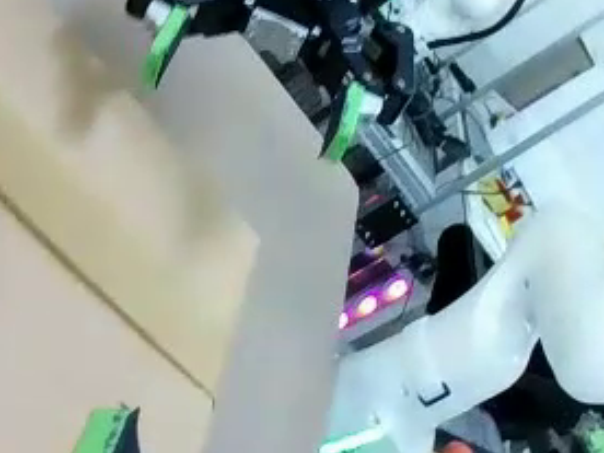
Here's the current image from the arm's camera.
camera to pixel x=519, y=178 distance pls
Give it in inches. Pixel x=519, y=178 sits about 80.2 in away.
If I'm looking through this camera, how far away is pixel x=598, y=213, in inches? That's 78.5 in.
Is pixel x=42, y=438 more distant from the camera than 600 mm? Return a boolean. false
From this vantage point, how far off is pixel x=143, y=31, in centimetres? Its depth is about 72.7 cm.
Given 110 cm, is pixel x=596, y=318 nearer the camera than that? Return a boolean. true
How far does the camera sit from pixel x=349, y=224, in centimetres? Roughly 90.9 cm.
